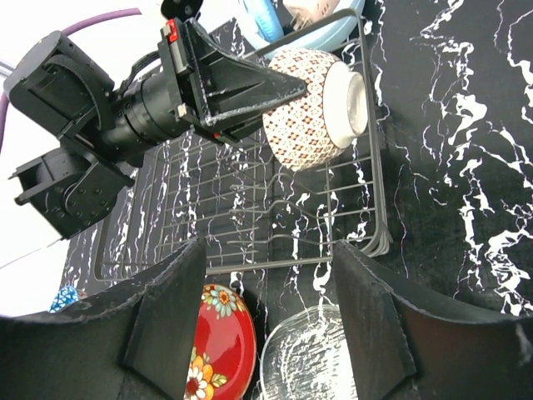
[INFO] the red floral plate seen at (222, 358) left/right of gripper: left
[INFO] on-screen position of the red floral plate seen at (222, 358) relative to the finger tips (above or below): below
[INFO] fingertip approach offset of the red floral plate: 3.6 cm
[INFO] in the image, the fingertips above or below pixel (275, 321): above
